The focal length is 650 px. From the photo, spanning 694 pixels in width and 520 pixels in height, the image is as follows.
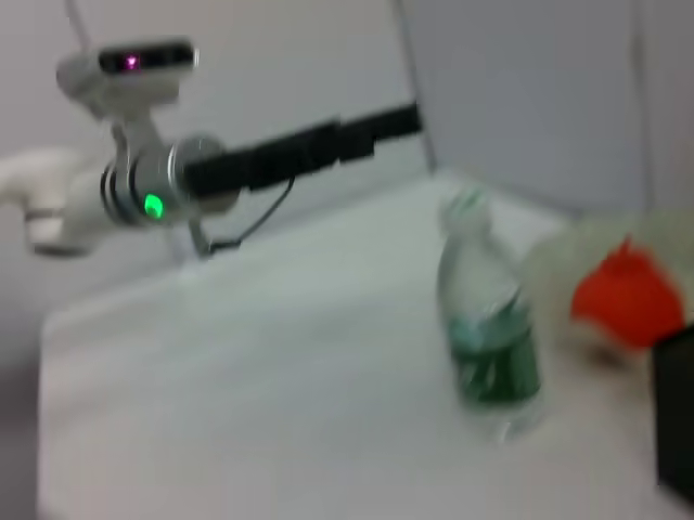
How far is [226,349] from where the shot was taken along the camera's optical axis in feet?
2.16

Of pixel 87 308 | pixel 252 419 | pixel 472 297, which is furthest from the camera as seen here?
pixel 87 308

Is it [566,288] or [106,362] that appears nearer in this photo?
[566,288]

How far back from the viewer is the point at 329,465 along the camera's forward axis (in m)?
0.48

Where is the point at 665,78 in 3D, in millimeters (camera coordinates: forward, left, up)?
(564, -265, 156)

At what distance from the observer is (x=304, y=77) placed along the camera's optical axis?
2.852ft

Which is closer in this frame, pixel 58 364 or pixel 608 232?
pixel 608 232

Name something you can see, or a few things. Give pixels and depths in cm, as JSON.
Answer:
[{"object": "bottle", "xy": [488, 325], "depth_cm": 42.6}, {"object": "orange", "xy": [627, 298], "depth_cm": 49.0}]

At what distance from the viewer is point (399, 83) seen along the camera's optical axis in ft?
3.05

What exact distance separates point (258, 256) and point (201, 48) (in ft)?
0.87

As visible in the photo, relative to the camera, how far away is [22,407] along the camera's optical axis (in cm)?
85.5

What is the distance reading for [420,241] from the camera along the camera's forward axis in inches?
30.96

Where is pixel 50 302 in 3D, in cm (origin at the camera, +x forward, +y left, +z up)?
(83.3, 38.2, -5.2)

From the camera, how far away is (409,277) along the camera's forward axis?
705 mm

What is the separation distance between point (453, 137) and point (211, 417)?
51.9 centimetres

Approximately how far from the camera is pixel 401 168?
38.41 inches

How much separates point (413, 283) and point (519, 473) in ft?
0.95

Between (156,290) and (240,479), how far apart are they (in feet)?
1.30
